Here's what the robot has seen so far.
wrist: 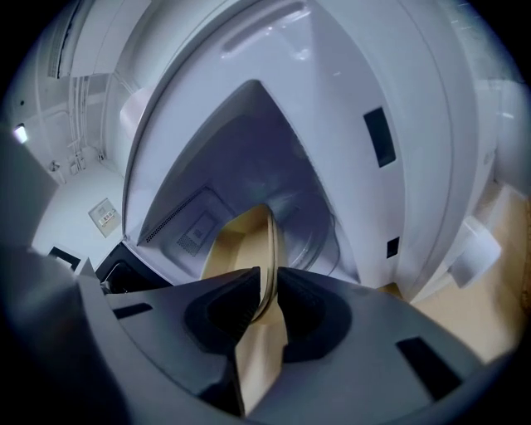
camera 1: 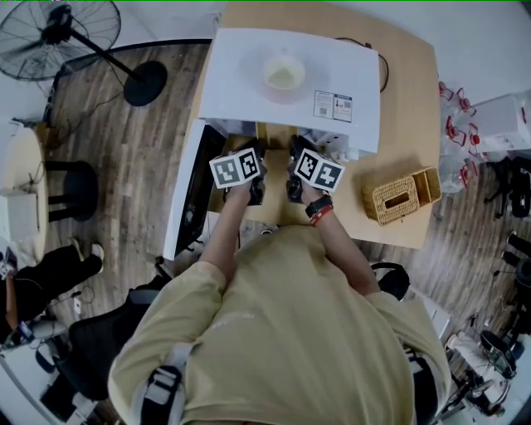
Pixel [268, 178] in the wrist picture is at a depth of 0.347 m.
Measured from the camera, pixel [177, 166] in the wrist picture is 0.061 m away.
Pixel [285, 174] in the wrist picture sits 0.329 m from the camera.
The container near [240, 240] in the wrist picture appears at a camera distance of 0.214 m.
